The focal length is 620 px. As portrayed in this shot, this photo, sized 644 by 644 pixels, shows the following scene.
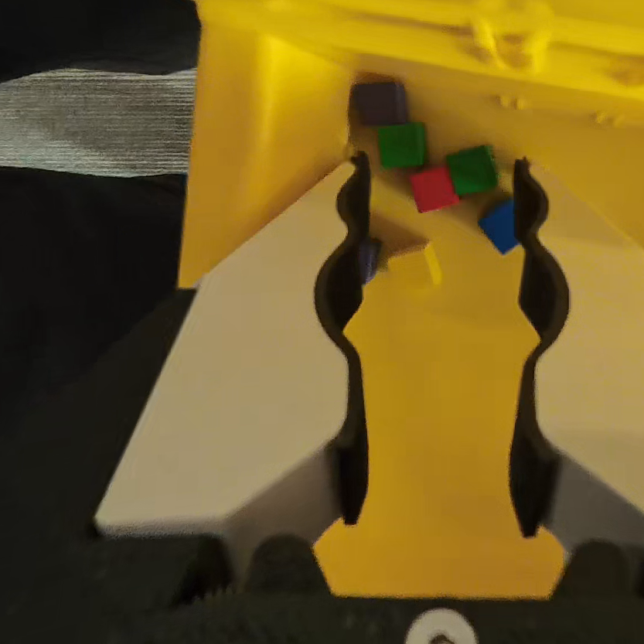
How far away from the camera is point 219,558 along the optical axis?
0.071 m

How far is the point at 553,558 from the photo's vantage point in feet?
0.582

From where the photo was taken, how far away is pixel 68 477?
7.7 cm

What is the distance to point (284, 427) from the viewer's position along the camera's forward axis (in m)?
0.078

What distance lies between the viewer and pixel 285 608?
5.9cm

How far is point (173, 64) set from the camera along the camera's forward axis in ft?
1.720
